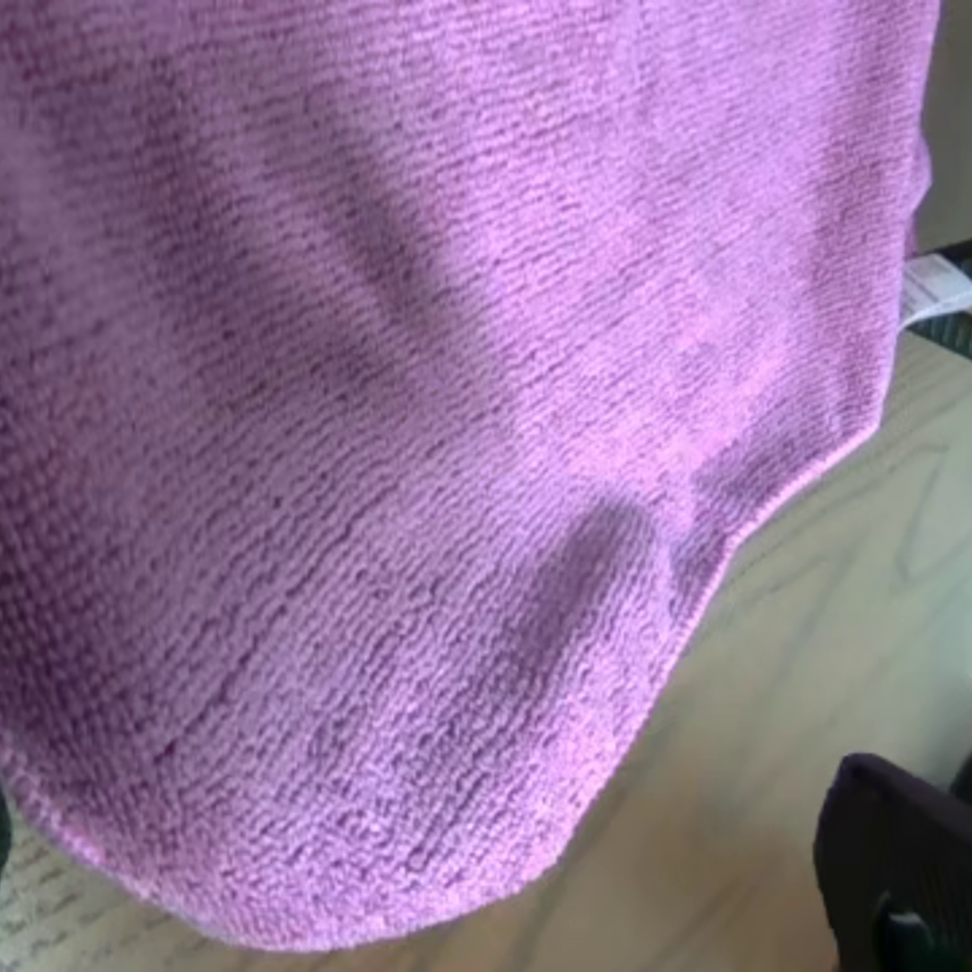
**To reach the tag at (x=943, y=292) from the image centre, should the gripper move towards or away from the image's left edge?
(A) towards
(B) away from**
B

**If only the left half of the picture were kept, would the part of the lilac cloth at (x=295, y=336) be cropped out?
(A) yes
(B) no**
B

